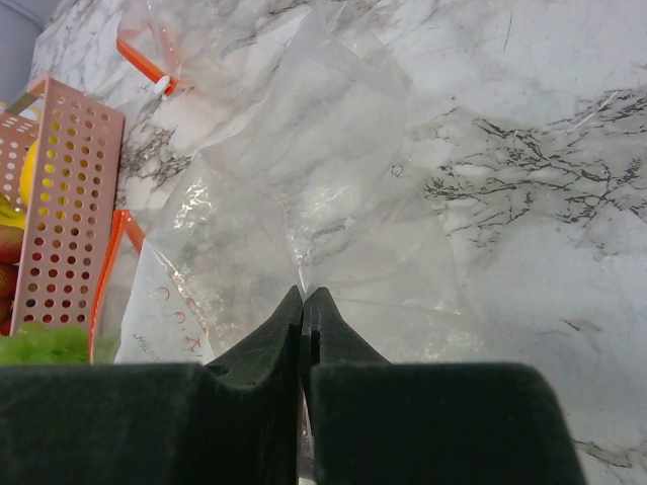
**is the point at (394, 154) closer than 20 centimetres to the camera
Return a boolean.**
false

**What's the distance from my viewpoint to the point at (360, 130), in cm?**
25.4 centimetres

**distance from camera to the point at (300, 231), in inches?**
10.7 inches

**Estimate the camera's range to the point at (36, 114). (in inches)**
19.5 inches

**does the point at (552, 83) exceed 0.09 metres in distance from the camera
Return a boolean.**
true

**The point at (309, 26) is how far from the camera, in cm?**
29.9 centimetres

